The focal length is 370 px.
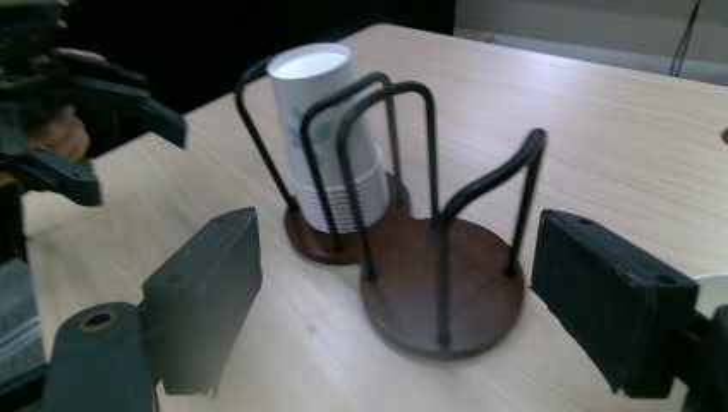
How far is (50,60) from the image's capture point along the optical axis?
260mm

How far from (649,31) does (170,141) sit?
57.49 inches

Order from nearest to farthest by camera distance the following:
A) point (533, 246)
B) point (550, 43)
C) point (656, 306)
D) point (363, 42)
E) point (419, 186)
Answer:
point (656, 306) < point (533, 246) < point (419, 186) < point (363, 42) < point (550, 43)

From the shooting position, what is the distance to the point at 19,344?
116.8cm

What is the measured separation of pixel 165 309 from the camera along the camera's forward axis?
0.06 meters

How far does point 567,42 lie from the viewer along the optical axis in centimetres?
136.8

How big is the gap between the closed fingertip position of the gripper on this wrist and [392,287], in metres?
0.14

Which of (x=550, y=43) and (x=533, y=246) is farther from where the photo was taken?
(x=550, y=43)

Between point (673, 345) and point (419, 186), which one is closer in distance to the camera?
point (673, 345)

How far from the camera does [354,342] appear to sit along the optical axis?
23.4cm

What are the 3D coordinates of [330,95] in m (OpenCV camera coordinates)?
(-0.017, -0.061, 0.204)

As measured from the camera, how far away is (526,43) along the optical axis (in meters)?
1.46

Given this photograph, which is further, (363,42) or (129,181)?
(363,42)

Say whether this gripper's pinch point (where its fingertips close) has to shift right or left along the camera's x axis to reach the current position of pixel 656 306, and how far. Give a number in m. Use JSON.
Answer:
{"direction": "right", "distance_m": 0.041}

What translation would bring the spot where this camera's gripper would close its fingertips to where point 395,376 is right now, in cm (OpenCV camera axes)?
(1.0, 9.0, 10.2)

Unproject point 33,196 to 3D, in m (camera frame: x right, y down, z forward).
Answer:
(-0.387, -0.012, 0.435)

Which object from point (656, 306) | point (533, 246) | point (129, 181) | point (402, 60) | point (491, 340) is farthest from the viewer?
point (402, 60)

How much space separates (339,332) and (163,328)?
18.8 centimetres

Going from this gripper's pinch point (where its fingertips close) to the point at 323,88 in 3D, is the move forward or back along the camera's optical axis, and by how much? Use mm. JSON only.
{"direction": "forward", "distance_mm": 107}

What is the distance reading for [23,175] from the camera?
0.724ft

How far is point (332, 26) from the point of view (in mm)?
1068

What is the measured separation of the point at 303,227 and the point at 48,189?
164mm

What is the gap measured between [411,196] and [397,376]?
15.3cm

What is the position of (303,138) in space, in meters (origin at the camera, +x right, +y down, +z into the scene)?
(-0.033, -0.039, 0.210)

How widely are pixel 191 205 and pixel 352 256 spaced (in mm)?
192

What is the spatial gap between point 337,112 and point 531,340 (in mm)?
179

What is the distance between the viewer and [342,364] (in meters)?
0.22
